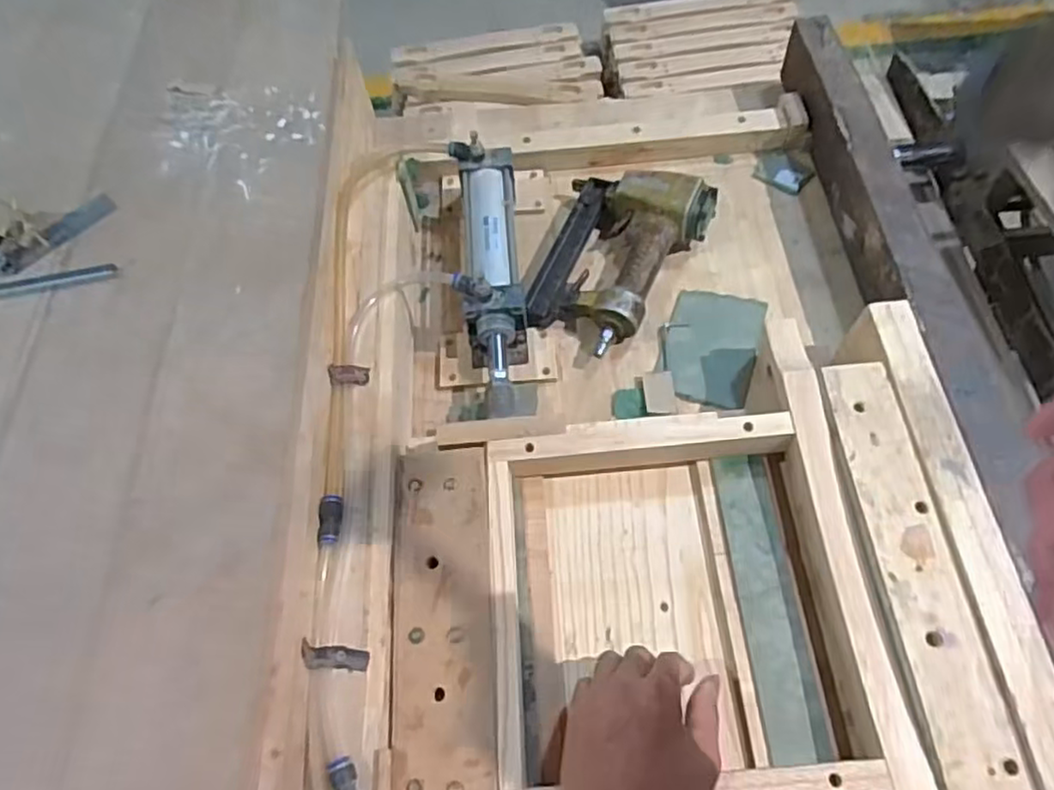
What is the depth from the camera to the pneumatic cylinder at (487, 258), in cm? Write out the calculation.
Edges: (476, 135), (501, 416)
Real span across the view ≈ 29.4 cm
Apparent span = √((501 - 476)² + (416 - 135)²) = 282 px
Focal length ≈ 680 px
Distance = focal length × real span / apparent span = 680 × 29.4 / 282 = 70.9 cm
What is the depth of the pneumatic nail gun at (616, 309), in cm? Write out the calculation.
Edges: (672, 171), (594, 356)
Real span across the view ≈ 21.5 cm
Apparent span = √((672 - 594)² + (356 - 171)²) = 201 px
Distance = focal length × real span / apparent span = 680 × 21.5 / 201 = 72.7 cm
